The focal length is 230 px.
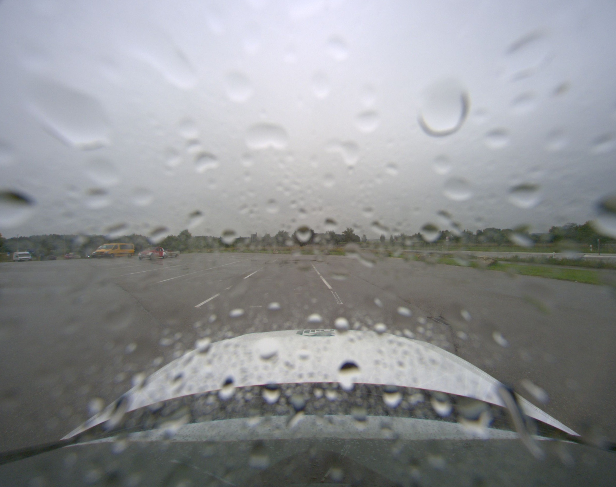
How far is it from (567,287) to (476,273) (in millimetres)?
3345

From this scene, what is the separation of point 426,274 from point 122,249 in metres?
44.4

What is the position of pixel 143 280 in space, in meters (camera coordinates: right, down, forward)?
(-7.52, 1.69, 10.26)

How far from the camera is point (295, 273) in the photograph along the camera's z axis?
12.4 m

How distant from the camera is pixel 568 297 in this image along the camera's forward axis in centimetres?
570

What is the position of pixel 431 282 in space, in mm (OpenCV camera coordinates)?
(4382, 1471, 8488)

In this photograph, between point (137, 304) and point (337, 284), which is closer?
point (137, 304)

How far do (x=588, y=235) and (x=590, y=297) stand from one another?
147 feet

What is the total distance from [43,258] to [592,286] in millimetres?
112058

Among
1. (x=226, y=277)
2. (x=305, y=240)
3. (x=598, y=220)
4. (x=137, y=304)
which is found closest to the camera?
(x=137, y=304)

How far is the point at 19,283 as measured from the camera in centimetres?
1004

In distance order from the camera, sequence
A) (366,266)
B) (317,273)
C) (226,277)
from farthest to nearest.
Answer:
(366,266)
(317,273)
(226,277)

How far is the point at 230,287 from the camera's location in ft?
27.7

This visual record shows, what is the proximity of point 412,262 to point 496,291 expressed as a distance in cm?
1026

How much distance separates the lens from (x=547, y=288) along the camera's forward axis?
680cm

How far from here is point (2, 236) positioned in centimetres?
3823

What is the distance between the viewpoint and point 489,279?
8.67 meters

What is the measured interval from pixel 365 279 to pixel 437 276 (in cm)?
310

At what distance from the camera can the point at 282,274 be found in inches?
477

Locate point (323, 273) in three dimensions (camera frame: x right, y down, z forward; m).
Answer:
(0.58, 1.62, 12.14)

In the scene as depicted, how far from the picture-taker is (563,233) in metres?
68.7

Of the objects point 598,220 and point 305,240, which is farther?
point 305,240

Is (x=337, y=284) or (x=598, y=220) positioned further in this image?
(x=598, y=220)
